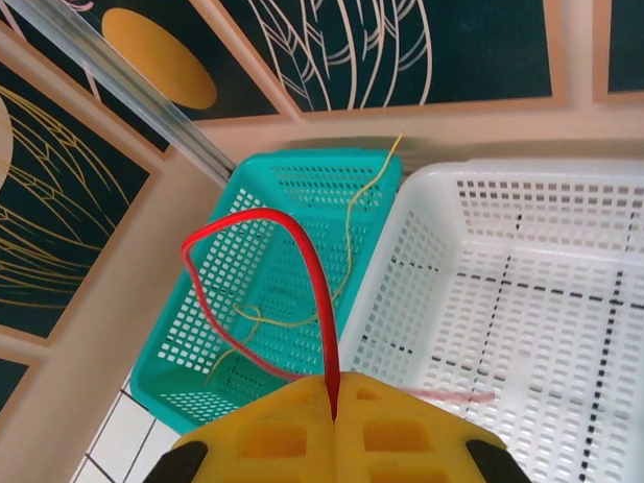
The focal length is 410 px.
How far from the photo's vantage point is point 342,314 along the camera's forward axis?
388mm

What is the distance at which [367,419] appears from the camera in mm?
70

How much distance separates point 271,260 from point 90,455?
40.4 centimetres

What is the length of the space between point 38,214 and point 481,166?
1.975ft

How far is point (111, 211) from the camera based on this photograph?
0.674 metres

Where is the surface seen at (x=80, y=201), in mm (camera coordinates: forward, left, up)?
(638, 375, 62)

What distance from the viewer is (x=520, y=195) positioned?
390mm

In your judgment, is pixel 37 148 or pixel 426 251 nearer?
pixel 426 251

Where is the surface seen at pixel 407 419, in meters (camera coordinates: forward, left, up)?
(0.070, -0.015, -0.030)

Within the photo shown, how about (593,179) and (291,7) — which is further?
(291,7)

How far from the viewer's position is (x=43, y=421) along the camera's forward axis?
63.2cm

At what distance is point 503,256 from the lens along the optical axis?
0.443m

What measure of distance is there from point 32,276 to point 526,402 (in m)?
0.659

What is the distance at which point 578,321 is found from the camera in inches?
14.85

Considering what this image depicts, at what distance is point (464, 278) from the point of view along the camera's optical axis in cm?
45.3

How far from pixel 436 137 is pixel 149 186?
1.619 feet

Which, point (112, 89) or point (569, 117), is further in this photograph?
point (112, 89)

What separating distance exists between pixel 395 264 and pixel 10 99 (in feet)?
1.817

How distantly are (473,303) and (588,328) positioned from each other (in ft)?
0.345

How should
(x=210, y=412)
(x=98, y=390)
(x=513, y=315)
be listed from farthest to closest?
(x=98, y=390) > (x=210, y=412) > (x=513, y=315)

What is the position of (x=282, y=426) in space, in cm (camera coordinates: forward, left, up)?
(7.0, 0.7, -3.2)

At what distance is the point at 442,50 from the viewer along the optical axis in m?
0.385

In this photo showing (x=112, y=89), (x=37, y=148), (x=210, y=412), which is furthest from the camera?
(x=112, y=89)
